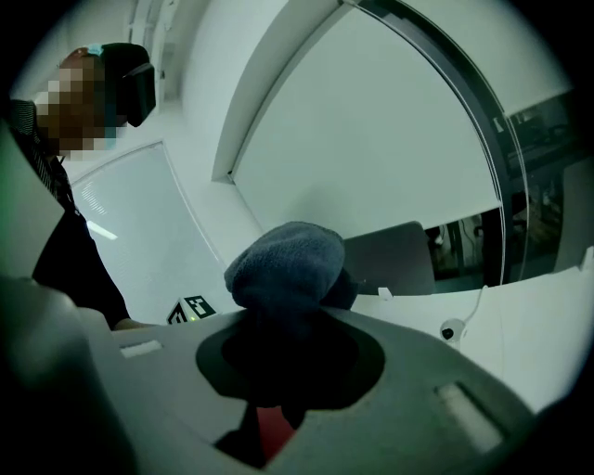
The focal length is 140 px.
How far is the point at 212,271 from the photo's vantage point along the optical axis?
85.3 cm

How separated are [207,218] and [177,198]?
279mm

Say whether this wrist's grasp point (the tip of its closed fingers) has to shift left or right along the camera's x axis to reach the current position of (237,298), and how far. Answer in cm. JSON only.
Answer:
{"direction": "left", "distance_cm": 3.6}

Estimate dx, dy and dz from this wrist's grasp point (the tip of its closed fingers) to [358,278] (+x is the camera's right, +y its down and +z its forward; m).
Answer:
(0.215, 0.096, 0.337)

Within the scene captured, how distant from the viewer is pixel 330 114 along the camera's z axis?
1.271ft

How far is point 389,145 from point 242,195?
3.199 ft

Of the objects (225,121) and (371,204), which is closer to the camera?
(371,204)

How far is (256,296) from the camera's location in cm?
8.7

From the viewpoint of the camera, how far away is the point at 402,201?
1.275 feet

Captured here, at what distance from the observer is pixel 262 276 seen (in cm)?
9.1

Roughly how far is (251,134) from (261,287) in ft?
2.802

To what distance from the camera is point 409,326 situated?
0.272 meters

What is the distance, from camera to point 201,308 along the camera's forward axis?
21.0cm

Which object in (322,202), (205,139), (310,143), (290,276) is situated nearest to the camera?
(290,276)

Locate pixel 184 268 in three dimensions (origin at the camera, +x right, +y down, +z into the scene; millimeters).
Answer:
(-740, 221, 761)

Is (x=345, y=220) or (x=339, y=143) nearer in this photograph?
(x=339, y=143)

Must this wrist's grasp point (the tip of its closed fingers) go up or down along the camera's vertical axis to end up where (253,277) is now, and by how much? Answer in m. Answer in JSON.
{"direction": "up", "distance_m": 0.024}

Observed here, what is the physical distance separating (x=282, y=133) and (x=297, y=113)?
0.114 metres

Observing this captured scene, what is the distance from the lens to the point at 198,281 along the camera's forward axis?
2.590ft

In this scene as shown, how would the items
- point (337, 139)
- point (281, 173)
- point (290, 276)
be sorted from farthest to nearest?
point (281, 173) → point (337, 139) → point (290, 276)

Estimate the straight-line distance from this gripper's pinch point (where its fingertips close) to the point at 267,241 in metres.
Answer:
0.050

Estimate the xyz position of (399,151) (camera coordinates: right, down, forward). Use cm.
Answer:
(30.2, -24.6, 32.6)

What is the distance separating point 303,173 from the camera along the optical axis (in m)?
0.586

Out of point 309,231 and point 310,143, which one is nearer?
point 309,231

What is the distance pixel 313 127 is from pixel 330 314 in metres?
0.585

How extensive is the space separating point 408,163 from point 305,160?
1.245 ft

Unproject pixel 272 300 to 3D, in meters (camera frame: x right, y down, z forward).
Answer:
(-0.016, 0.043, 0.086)
